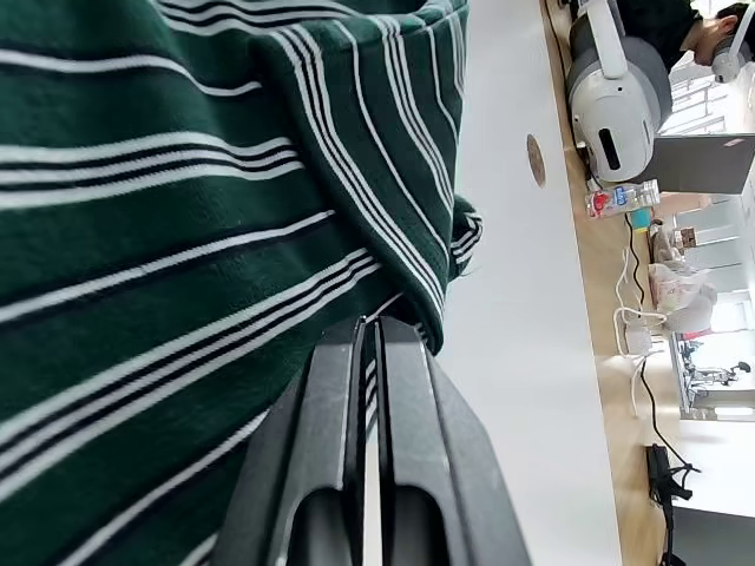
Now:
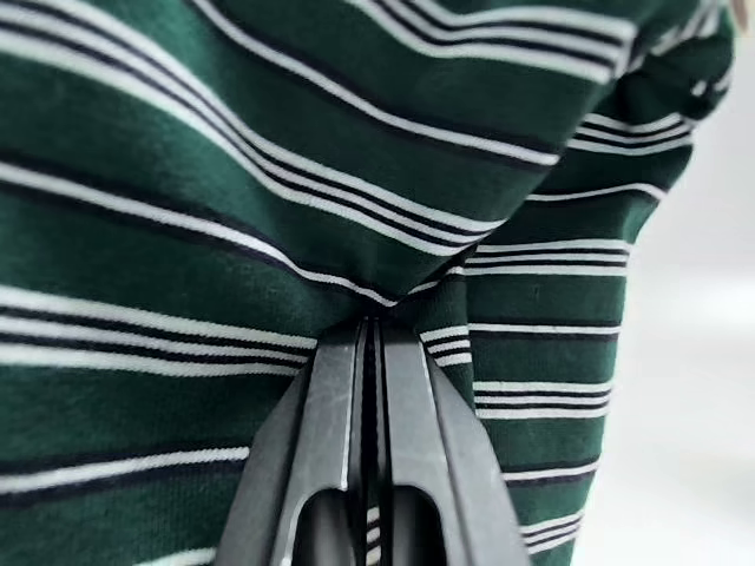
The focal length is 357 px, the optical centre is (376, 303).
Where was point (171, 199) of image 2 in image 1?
moved
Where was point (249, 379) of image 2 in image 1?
moved
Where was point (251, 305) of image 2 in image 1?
moved
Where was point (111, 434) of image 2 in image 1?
moved
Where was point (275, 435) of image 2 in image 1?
on the gripper
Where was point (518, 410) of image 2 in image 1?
out of view
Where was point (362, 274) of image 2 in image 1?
moved
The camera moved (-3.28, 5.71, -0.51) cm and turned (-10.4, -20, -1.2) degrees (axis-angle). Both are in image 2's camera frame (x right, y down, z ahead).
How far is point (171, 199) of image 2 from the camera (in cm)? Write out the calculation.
In image 1: it moved, so can't triangulate
Estimated depth ≈ 6.4 cm
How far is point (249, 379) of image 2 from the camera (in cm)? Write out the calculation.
In image 1: it moved, so can't triangulate
Estimated depth ≈ 8.1 cm
